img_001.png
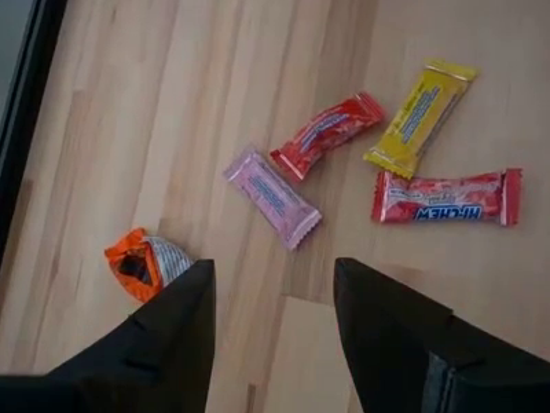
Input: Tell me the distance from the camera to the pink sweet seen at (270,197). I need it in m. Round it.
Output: 0.25 meters.
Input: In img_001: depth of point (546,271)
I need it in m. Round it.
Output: 0.20 meters.
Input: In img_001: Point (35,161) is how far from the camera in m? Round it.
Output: 0.35 meters.
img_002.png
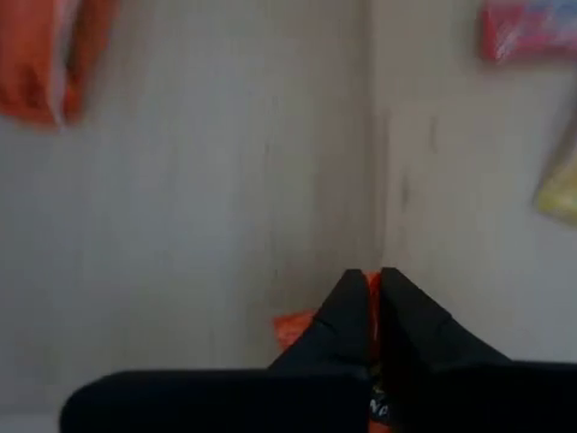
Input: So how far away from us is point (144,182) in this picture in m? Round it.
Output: 0.12 meters.
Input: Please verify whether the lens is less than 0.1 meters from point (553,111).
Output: No.
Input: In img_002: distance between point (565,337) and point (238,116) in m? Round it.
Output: 0.13 meters.
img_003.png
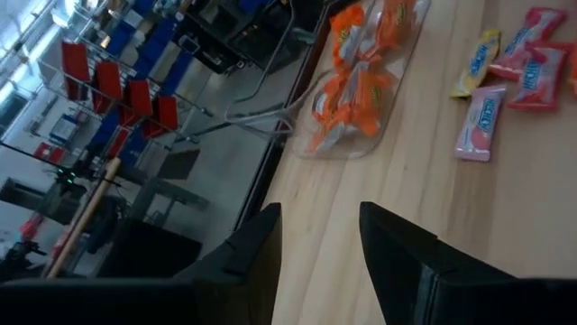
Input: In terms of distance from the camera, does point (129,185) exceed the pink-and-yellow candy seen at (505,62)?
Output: Yes.
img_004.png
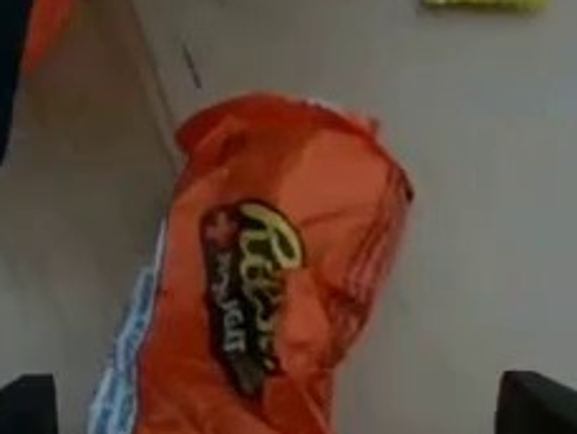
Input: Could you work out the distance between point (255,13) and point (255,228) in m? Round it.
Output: 0.06 meters.
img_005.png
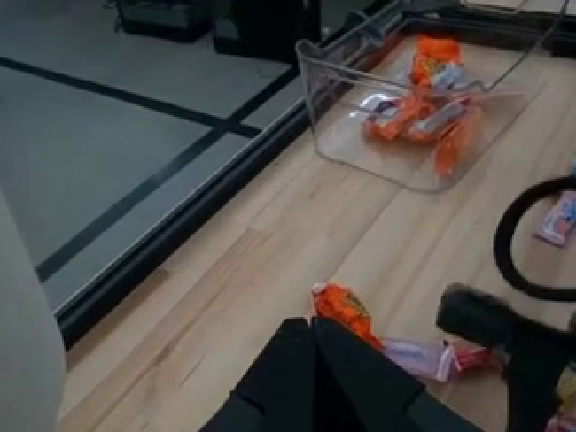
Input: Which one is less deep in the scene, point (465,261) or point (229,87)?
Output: Point (465,261).
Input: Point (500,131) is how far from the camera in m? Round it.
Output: 0.58 meters.
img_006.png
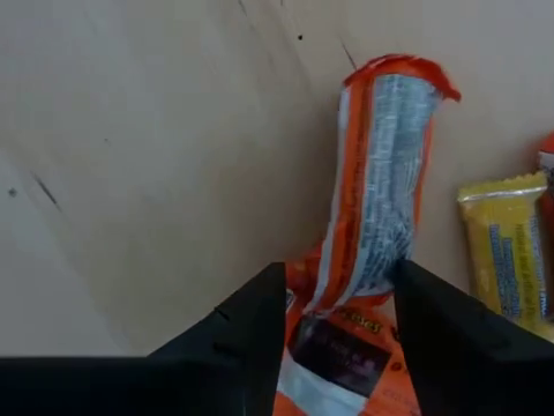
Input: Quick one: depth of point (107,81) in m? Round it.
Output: 0.11 meters.
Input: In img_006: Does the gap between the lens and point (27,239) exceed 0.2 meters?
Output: No.
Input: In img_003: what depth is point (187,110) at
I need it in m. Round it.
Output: 3.94 meters.
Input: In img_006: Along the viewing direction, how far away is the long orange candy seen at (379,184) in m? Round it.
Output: 0.10 meters.
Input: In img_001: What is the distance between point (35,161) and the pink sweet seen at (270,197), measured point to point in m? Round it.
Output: 0.22 meters.
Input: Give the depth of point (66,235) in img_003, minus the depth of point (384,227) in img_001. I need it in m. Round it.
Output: 1.98 meters.
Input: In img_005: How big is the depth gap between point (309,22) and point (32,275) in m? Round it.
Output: 2.39 meters.
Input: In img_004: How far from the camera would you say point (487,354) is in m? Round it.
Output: 0.14 meters.
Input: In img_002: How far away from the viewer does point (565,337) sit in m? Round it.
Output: 0.12 meters.
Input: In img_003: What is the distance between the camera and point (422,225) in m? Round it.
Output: 0.22 meters.
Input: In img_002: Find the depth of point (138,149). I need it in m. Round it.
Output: 0.12 meters.
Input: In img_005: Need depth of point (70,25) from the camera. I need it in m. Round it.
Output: 3.21 meters.
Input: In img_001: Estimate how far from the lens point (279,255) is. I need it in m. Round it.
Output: 0.25 meters.
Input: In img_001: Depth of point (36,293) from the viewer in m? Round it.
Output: 0.32 meters.
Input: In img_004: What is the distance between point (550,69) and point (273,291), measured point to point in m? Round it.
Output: 0.08 meters.
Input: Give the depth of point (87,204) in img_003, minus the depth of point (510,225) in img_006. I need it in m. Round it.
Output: 2.23 meters.
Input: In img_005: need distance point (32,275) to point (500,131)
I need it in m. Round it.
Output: 0.50 meters.
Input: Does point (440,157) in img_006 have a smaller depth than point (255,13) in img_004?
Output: Yes.
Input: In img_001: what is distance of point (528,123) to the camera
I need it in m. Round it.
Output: 0.21 meters.
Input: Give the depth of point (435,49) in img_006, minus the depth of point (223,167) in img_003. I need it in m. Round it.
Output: -2.67 meters.
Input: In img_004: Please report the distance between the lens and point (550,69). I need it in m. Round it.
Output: 0.16 meters.
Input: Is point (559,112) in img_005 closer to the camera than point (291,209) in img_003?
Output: No.
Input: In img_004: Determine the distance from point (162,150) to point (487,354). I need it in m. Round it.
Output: 0.06 meters.
